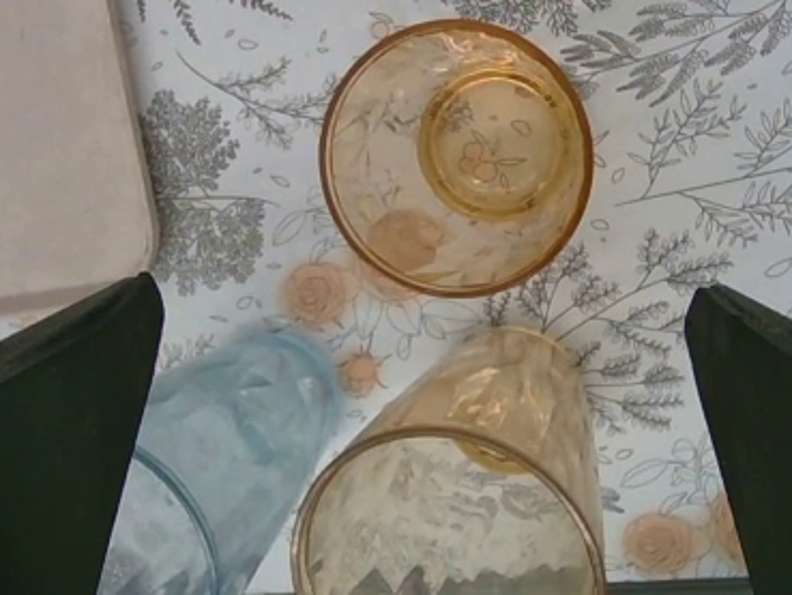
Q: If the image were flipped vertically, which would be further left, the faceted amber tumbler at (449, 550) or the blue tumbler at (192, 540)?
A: the blue tumbler
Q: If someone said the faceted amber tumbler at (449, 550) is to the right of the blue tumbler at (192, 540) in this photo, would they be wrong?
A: no
